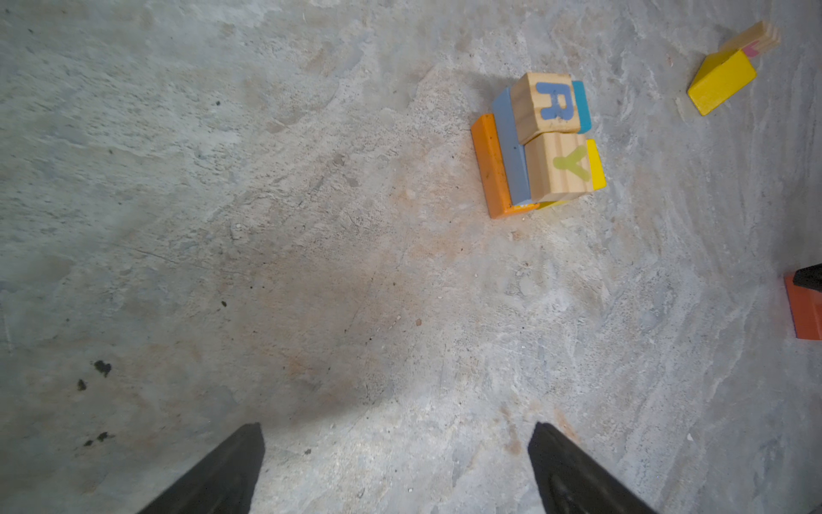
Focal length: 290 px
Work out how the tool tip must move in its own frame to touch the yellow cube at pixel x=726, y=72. Right: 11.5 in, up: 4.8 in, forward: 9.3 in.
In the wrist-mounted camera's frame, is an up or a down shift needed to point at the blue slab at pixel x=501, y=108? Up.
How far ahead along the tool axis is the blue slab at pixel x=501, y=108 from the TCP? 5.1 in.
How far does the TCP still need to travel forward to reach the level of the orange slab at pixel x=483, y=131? 5.2 in.
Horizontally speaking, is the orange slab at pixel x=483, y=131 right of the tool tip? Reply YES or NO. YES.
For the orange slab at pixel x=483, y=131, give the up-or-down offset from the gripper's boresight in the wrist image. Up: 3.2 in.
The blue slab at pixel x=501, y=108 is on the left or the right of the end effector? Right.
